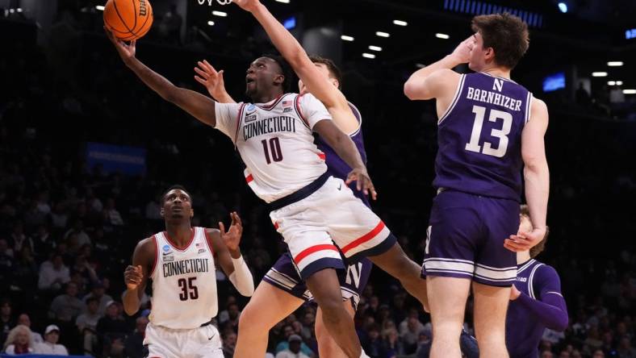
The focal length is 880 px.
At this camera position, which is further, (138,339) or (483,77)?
(138,339)

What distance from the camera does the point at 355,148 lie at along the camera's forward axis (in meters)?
5.48

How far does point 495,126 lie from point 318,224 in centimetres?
143

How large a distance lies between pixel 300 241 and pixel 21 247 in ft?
32.1

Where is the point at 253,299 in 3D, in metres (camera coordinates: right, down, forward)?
(-0.46, 0.85, 6.20)

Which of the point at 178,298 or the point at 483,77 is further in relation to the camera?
the point at 178,298

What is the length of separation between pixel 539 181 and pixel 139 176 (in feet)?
47.2

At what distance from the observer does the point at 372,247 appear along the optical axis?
19.2ft

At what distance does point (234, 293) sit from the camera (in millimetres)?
15547

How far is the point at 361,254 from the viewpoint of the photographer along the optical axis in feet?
19.4

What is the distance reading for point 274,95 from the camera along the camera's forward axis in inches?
243

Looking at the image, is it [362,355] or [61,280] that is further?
[61,280]

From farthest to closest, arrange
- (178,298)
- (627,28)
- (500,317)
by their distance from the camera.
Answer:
(627,28), (178,298), (500,317)

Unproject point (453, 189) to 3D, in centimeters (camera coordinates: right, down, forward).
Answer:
(76, 6, 489)

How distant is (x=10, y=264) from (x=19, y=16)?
10229 mm

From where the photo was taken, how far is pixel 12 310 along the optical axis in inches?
500

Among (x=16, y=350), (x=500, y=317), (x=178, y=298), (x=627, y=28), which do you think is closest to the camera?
(x=500, y=317)

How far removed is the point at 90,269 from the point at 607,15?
20851 millimetres

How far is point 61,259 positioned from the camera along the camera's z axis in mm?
13852

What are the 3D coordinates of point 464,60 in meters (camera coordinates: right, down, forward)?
(0.89, -0.72, 5.33)

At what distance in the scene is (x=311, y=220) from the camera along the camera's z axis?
5.71 m

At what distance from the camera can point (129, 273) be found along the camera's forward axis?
6.98 m

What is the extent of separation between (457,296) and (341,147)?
1266mm
